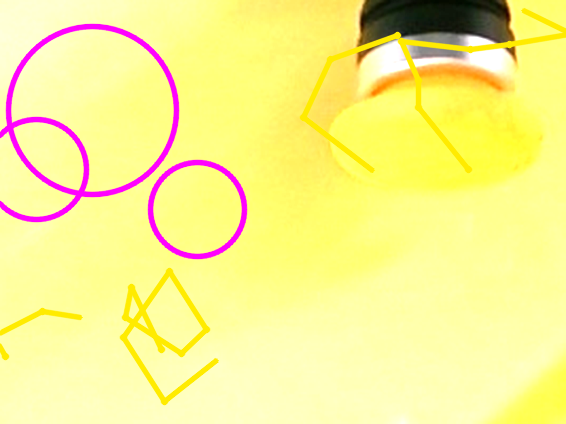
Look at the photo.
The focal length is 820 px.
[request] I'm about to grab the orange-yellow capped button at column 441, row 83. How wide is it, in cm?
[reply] 3.8 centimetres
